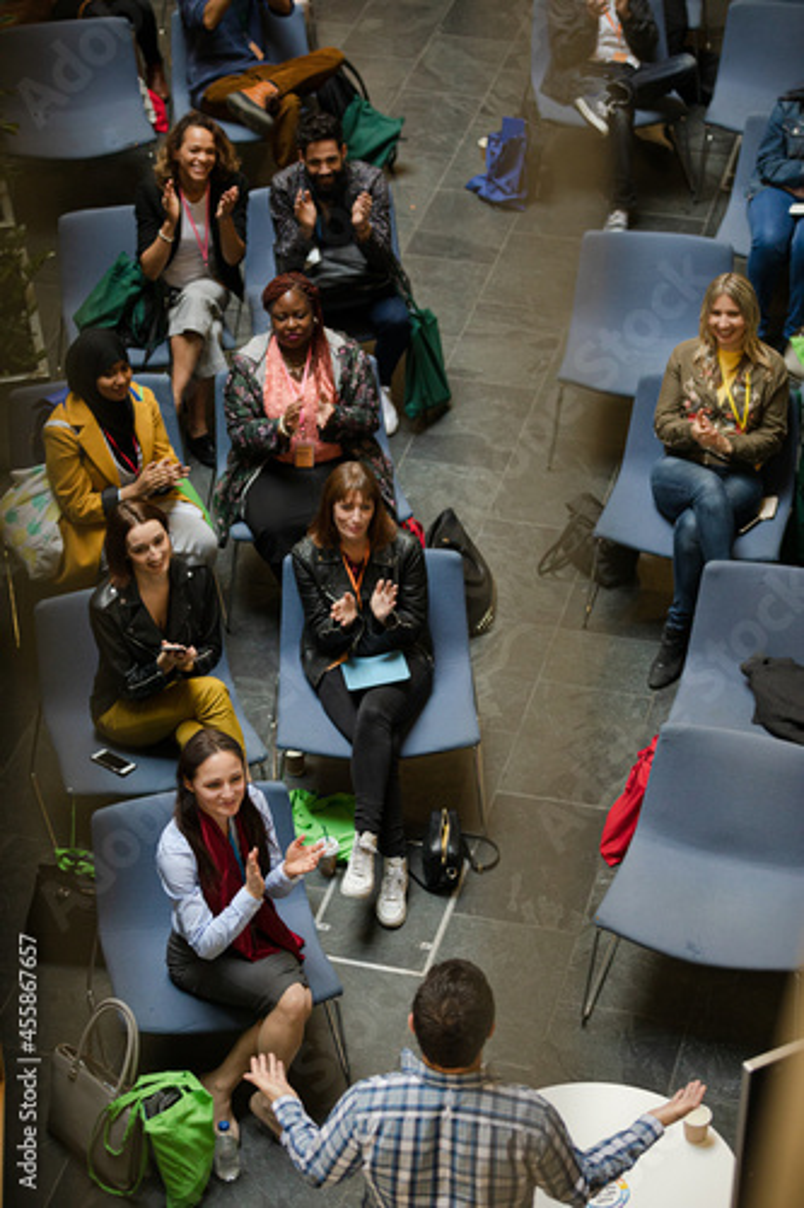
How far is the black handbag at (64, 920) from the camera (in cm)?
304.5
